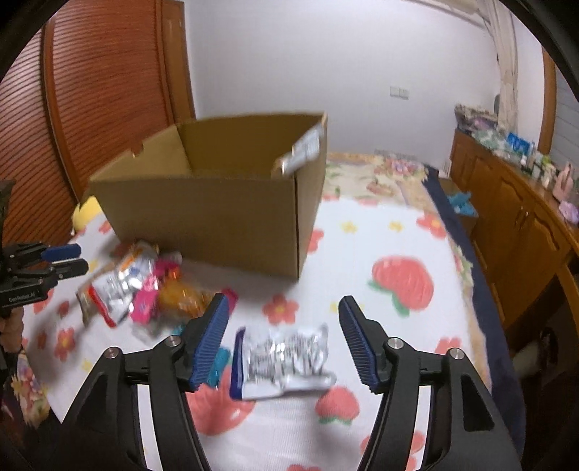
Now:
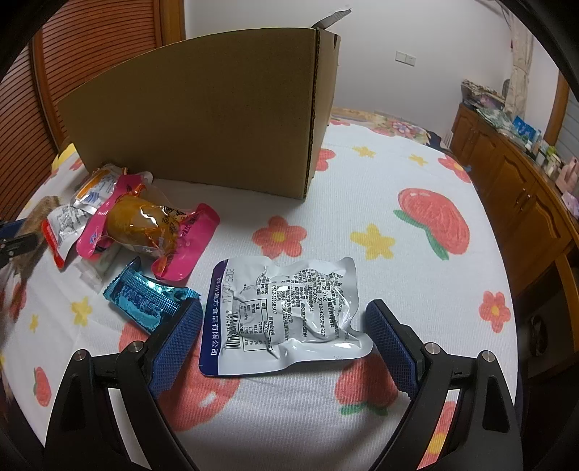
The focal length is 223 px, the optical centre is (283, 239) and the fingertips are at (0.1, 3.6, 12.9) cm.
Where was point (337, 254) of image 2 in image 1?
[320, 321]
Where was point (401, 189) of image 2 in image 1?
[376, 259]
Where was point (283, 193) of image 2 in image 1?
[282, 275]
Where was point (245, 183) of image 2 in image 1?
[254, 268]
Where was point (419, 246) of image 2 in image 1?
[384, 309]
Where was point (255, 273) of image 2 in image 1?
[263, 336]
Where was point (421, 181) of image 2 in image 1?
[396, 248]
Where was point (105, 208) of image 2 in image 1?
[148, 284]
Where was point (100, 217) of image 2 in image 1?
[147, 292]
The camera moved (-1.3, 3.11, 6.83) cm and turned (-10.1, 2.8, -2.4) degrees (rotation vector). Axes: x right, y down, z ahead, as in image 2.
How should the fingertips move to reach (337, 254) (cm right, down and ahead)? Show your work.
Same point in image 1: (320, 321)
Lens distortion: small
Without the rotation = (320, 321) rotated by (10.1, -2.8, 2.4) degrees = (305, 279)
Parallax in x = 305 − 337 = -32 px
Pixels from centre = 305 − 283 = 22 px
Depth = (focal length × move right − pixels from centre × move ahead) / parallax = (223 × (-1.3) − 22 × 6.83) / (-32) = (-289.9 − 150.26) / (-32) = -440.16 / (-32) = 13.8 cm
Right of the camera = (x − centre x) × depth / focal length = (337 − 283) × 13.8 / 223 = 3.3 cm
Down from the camera = (y − centre y) × depth / focal length = (254 − 239) × 13.8 / 223 = 0.9 cm
Offset = (right, down, depth) − fingertips = (3.3, 0.9, 13.8) − (0.1, 3.6, 12.9) = (3.2, -2.7, 0.9) cm
Between the fingers? no
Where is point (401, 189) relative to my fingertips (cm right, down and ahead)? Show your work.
Same point in image 1: (376, 259)
Lens distortion: too large to triangulate
Estimated depth ≈ 18.3 cm
Right of the camera ≈ 11.0 cm
Down from the camera ≈ -4.7 cm
Offset = (right, down, depth) − fingertips = (11.0, -4.7, 18.3) − (0.1, 3.6, 12.9) = (10.9, -8.3, 5.4) cm
Between the fingers? no
